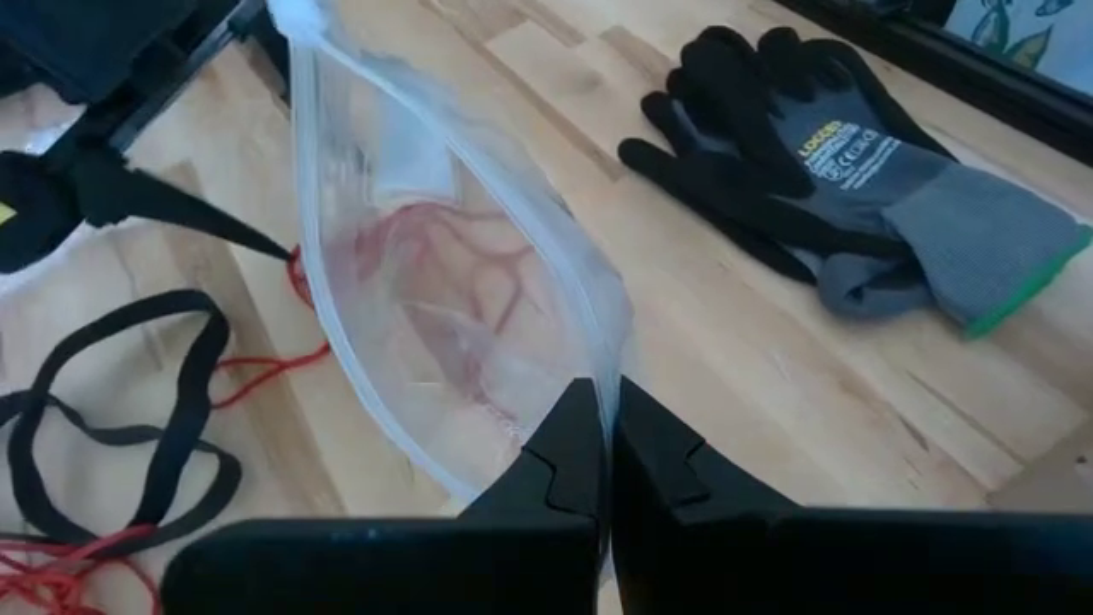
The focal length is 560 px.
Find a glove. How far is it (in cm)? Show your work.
Pixel: (791, 168)
Edges: (681, 65), (1016, 305)
Span in pixels = √((1016 - 681)² + (305 - 65)²) = 412 px
Real span ≈ 21.1 cm
Distance = focal length × real span / span in pixels = 560 × 21.1 / 412 = 28.7 cm
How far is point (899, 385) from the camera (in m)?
0.24
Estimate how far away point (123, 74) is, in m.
0.20
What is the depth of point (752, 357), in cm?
25.8
